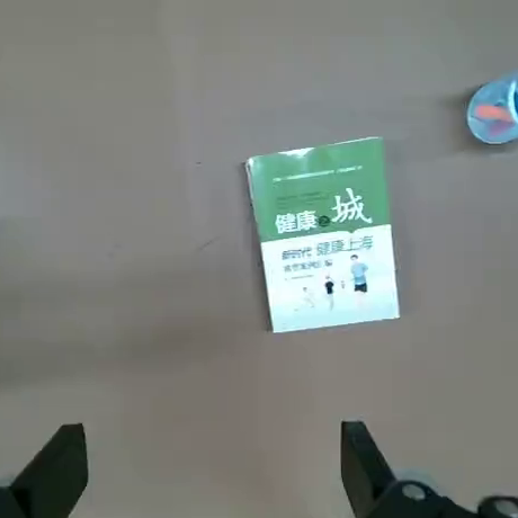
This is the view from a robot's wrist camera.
I'm about to grab the book. How wide is it?
17.5 cm
